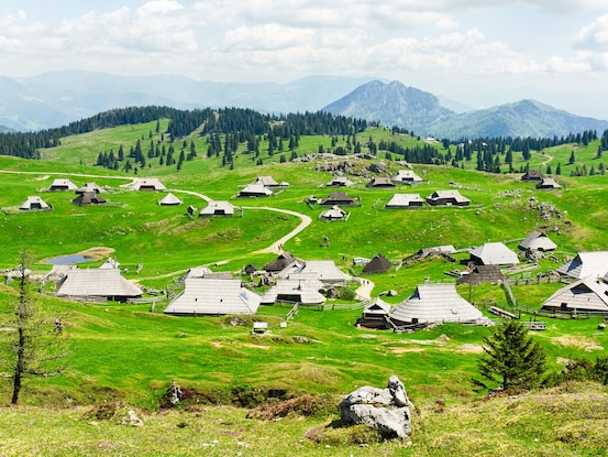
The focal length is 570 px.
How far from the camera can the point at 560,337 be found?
219 ft

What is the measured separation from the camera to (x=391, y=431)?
2929 cm

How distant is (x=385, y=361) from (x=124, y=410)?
2834cm

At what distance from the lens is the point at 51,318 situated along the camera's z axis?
37.6m

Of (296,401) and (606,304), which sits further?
(606,304)

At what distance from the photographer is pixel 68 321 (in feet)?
193

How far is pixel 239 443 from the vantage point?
3004 cm

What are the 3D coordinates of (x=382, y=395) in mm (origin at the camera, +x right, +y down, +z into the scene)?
(4329, 9265, 31731)

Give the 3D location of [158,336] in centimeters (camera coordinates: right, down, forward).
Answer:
(-1521, 1132, 6066)

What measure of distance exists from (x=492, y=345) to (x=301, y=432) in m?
20.5

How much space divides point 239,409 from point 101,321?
28.9 meters

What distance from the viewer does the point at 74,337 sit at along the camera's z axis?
53208 millimetres

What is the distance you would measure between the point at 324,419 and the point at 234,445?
20.9ft

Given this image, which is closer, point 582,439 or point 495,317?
point 582,439

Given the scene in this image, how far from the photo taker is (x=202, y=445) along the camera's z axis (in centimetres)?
2938

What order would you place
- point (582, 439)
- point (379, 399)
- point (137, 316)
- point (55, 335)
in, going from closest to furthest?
point (582, 439) < point (379, 399) < point (55, 335) < point (137, 316)

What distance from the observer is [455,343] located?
6566cm

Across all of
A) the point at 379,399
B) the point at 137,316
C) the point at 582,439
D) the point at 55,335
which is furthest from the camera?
the point at 137,316

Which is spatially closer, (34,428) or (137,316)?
(34,428)

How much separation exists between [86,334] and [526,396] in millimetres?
40736

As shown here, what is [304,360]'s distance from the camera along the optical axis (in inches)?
2090

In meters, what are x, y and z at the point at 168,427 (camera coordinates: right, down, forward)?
(-7.82, 11.52, 33.45)

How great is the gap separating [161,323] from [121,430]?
38.5 m
